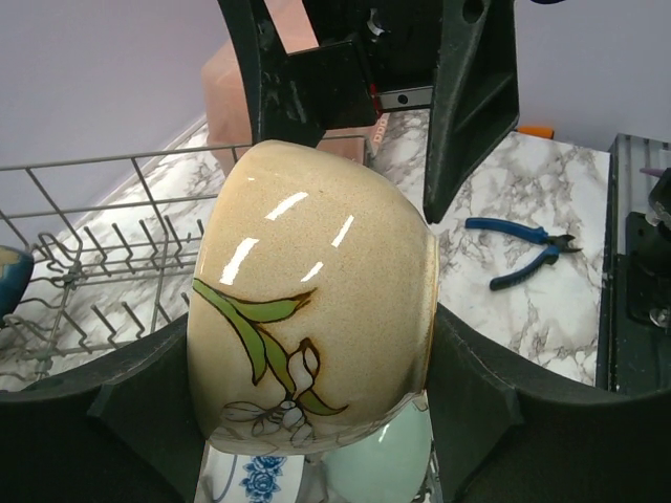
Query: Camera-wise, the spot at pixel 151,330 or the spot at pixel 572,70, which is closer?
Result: spot at pixel 151,330
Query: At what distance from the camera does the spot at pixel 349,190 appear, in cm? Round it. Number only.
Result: 12
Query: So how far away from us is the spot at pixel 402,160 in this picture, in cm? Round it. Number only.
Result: 70
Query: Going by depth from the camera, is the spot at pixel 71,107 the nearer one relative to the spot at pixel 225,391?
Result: no
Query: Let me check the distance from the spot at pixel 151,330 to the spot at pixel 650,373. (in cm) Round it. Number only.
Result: 56
